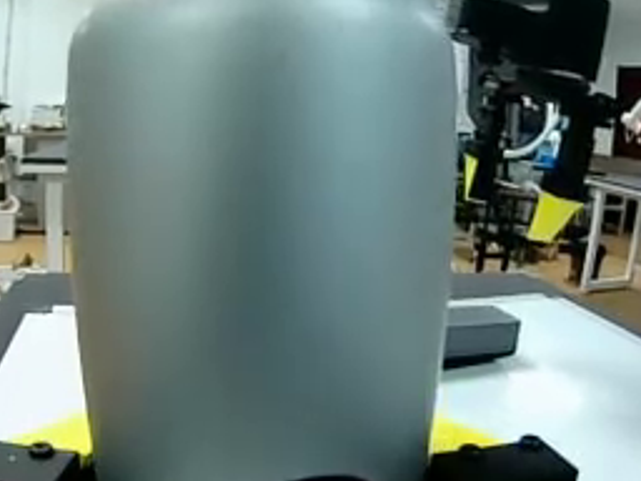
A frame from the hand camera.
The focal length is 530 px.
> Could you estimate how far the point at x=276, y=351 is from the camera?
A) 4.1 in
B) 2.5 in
B)
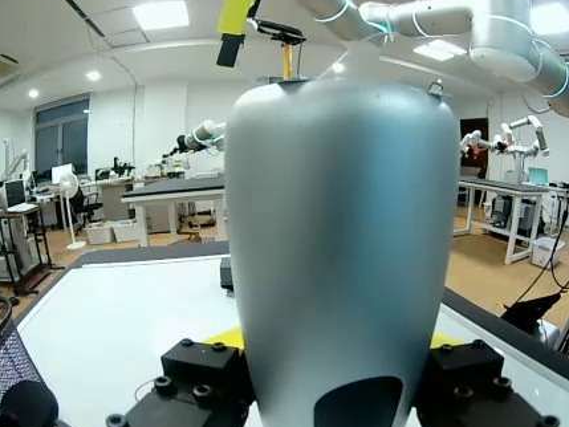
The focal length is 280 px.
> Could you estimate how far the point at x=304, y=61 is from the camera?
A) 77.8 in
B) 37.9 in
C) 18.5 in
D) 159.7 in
D)
